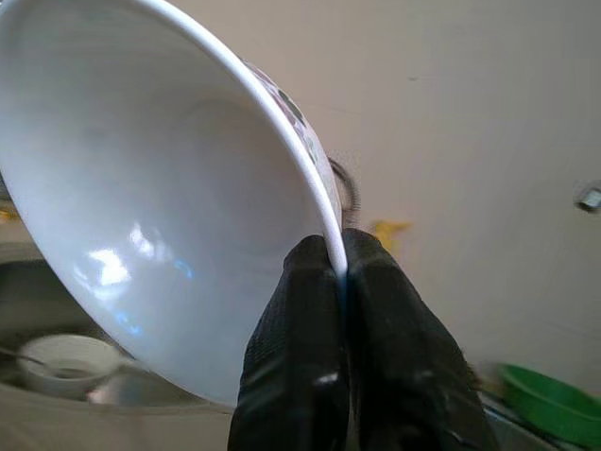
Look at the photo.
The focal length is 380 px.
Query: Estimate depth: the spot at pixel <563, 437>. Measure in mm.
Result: 459 millimeters.
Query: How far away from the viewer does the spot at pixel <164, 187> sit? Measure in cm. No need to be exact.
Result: 16 centimeters.
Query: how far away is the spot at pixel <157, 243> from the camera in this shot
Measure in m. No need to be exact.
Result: 0.17 meters.
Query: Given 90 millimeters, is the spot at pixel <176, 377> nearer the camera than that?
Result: No.
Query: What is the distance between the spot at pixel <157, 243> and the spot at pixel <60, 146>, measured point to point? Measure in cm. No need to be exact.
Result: 5 centimeters.
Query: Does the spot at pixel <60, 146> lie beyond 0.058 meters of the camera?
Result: Yes.
